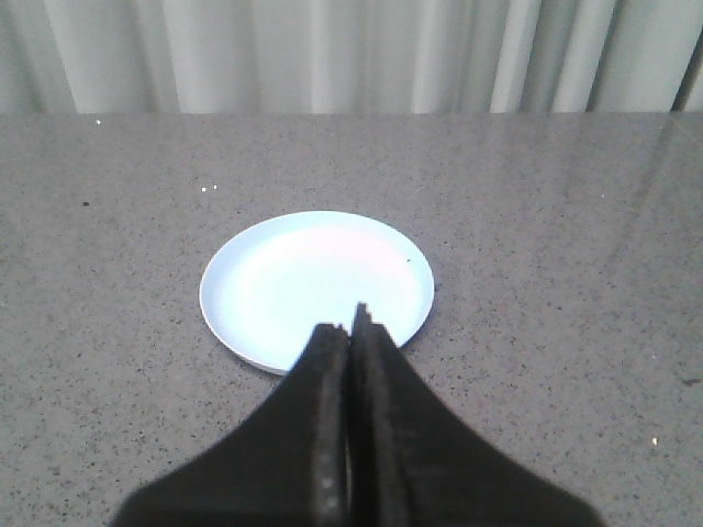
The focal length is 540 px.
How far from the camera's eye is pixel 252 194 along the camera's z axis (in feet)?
1.84

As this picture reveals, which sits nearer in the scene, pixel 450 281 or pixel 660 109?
pixel 450 281

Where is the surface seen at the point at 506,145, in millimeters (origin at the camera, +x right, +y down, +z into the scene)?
(184, -112, 644)

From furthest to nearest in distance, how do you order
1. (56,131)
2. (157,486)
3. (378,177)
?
(56,131) → (378,177) → (157,486)

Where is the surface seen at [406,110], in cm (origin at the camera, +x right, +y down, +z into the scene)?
(7.3, -17.3, 72.5)

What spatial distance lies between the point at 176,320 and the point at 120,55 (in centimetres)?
42.4

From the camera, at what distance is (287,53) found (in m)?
0.68

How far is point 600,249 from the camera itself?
0.49 metres

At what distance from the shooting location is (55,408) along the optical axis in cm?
36.0

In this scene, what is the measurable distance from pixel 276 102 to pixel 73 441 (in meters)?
0.50

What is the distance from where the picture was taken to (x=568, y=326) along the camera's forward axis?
0.42m

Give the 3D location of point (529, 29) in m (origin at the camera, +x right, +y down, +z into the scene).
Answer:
(0.214, -0.253, 0.653)

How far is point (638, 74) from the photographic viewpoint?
2.329ft

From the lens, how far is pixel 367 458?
3.35 inches

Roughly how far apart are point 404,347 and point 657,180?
36.9cm

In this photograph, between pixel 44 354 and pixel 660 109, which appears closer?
pixel 44 354

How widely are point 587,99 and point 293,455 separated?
0.76m

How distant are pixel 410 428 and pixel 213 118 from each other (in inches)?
26.61

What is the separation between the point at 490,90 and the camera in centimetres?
71.2

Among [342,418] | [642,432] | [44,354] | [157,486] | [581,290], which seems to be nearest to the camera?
[157,486]

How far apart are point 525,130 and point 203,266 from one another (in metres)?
0.43

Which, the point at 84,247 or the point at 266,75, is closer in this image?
the point at 84,247

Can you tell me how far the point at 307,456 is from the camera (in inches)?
2.69
